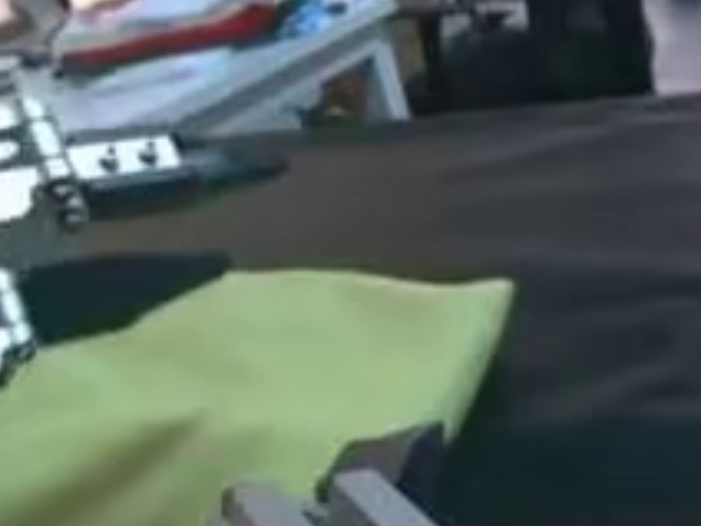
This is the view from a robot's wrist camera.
Need depth of pixel (395, 269) from the camera. (Unit: m)
roughly 0.531 m
Guess how far pixel (348, 329) is from the lens. (Unit: m)
roughly 0.416 m
depth of pixel (213, 107)
(Unit: m)
roughly 1.135 m
